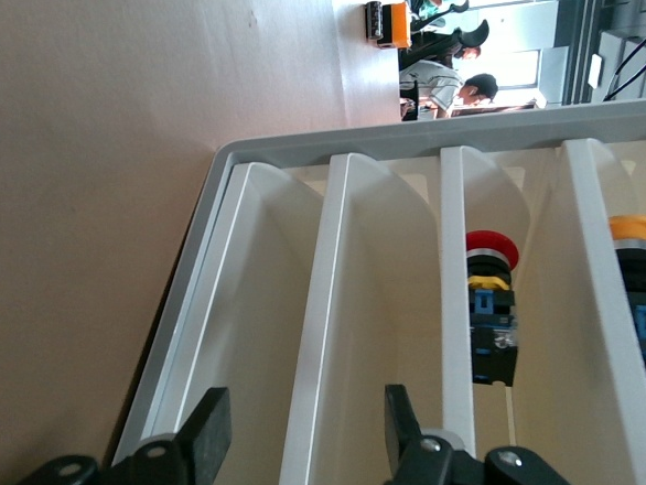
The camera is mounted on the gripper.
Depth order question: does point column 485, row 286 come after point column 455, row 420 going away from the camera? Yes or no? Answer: yes
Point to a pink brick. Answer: not visible
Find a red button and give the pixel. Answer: column 490, row 306
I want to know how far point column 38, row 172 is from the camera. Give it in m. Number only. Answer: 0.165
